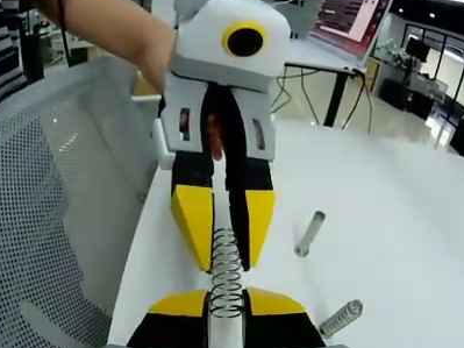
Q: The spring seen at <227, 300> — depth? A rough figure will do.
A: 12 cm
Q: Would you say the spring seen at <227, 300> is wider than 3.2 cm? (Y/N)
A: N
